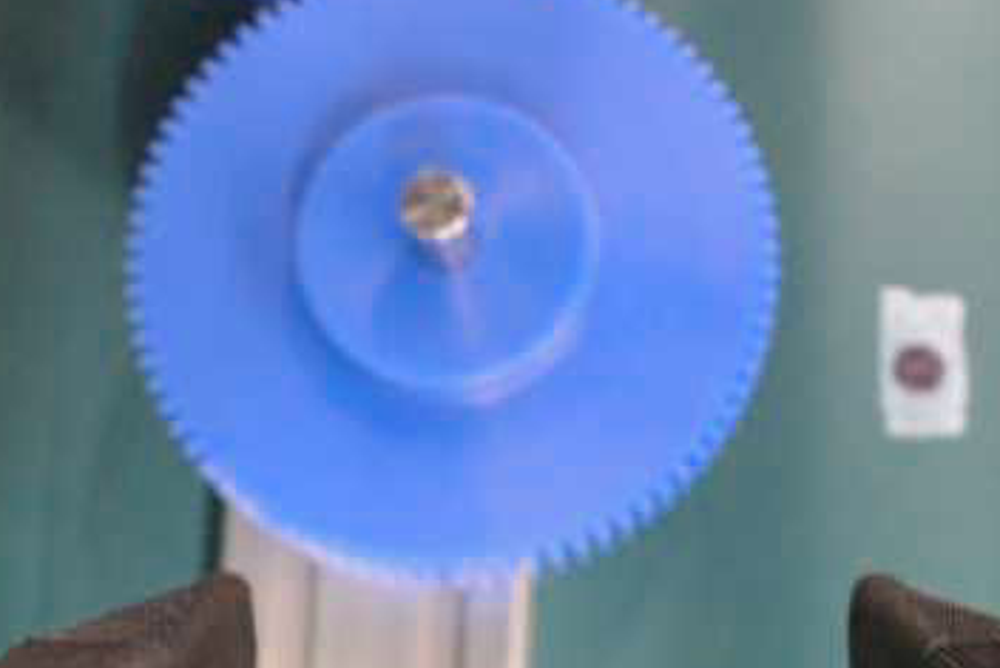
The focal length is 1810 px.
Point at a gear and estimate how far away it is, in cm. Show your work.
Pixel: (453, 285)
Endpoints: (132, 272), (776, 272)
Size in the image = 776 − 132 = 644 px
Real size ≈ 12.0 cm
Distance from the camera = focal length × real size / size in the image = 1810 × 12.0 / 644 = 33.7 cm
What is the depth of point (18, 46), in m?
0.404
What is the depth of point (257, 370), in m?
0.334
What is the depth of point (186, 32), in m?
0.404
